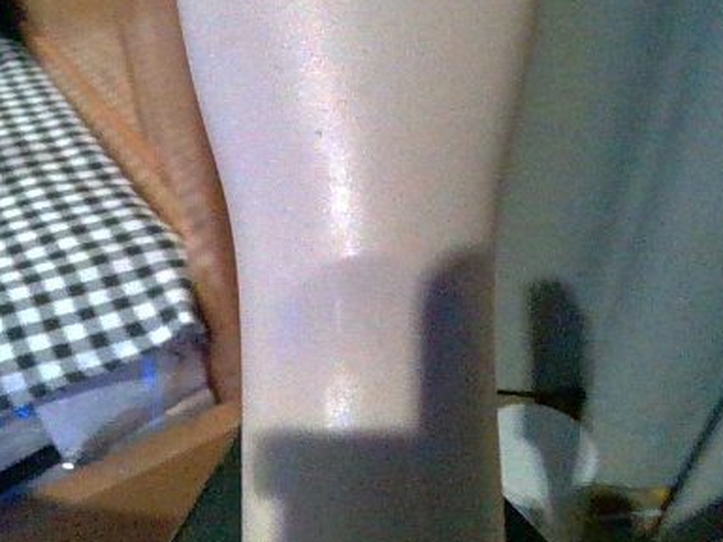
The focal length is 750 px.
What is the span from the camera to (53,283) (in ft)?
1.540

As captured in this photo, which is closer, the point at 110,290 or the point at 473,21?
the point at 473,21

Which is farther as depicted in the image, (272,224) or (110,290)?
(110,290)

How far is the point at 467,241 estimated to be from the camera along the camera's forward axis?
0.073m

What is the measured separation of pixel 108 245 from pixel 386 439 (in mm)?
464

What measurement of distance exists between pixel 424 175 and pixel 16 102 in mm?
754

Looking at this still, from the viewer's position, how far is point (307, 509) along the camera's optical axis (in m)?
0.067

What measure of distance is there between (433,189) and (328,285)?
0.013 meters

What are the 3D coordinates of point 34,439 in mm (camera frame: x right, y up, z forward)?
(-190, -99, 419)

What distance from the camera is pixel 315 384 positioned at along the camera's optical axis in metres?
0.069

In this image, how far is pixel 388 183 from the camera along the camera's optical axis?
2.77 inches

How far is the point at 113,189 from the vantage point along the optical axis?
556 millimetres

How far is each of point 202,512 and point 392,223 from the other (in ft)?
0.121

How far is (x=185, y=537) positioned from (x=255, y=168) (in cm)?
3.8

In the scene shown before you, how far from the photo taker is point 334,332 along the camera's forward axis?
0.069 metres

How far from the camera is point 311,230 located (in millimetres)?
71

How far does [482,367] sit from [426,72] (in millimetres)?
29

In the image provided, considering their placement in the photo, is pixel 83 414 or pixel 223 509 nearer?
pixel 223 509

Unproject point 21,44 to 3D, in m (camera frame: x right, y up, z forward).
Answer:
(-0.406, 0.272, 0.850)

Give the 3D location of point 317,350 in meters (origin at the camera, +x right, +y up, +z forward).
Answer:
(-0.004, -0.007, 0.069)

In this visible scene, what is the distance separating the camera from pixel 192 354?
0.452 meters
